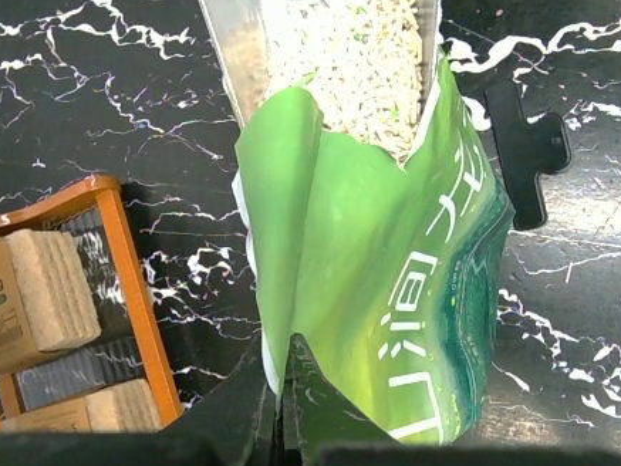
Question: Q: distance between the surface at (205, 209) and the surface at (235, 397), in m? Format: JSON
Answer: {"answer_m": 0.377}

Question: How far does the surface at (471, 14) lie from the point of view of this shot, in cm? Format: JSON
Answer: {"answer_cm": 40.0}

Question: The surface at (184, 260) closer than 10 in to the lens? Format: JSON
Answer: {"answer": false}

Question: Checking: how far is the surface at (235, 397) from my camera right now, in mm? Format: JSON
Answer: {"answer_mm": 95}

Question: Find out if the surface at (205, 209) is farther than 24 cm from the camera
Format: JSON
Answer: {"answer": true}

